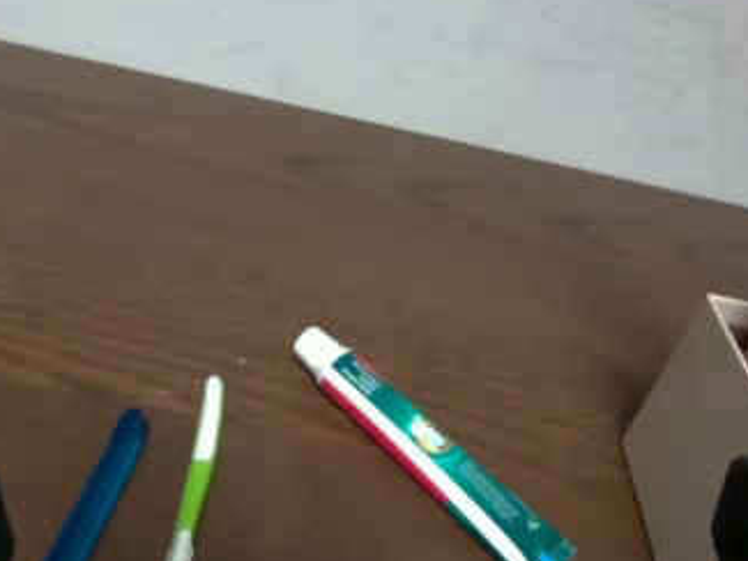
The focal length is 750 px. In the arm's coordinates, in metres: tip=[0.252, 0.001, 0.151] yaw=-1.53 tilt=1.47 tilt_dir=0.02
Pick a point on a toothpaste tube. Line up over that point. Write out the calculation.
Toothpaste tube: at (518, 536)
Going straight down, the gripper lands: below the image
Offset right in the image ~ 0.104 m
Offset up in the image ~ 0.120 m
Image right, in the arm's axes = (cos(yaw), sin(yaw)) = (cos(-1.53), sin(-1.53)) = (0.041, -0.999)
Image up, in the arm's axes = (-sin(yaw), cos(yaw)) = (0.999, 0.041)
Move = offset right * image right + offset up * image up = 0.104 * (0.041, -0.999) + 0.120 * (0.999, 0.041) = (0.124, -0.099) m
Goal = tip + move = (0.252, 0.001) + (0.124, -0.099) = (0.376, -0.098) m
Length of the move = sqrt(0.124**2 + (-0.099)**2) = 0.159 m
Lined up to begin with (within 0.02 m)? 0.159 >= 0.02, so no
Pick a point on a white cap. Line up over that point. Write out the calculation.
White cap: at (321, 350)
Going straight down, the gripper lands: below the image
Offset right in the image ~ 0.021 m
Offset up in the image ~ 0.198 m
Image right, in the arm's axes = (cos(yaw), sin(yaw)) = (cos(-1.53), sin(-1.53)) = (0.041, -0.999)
Image up, in the arm's axes = (-sin(yaw), cos(yaw)) = (0.999, 0.041)
Move = offset right * image right + offset up * image up = 0.021 * (0.041, -0.999) + 0.198 * (0.999, 0.041) = (0.199, -0.013) m
Goal = tip + move = (0.252, 0.001) + (0.199, -0.013) = (0.451, -0.012) m
Length of the move = sqrt(0.199**2 + (-0.013)**2) = 0.199 m
Lined up to begin with (within 0.02 m)? 0.199 >= 0.02, so no
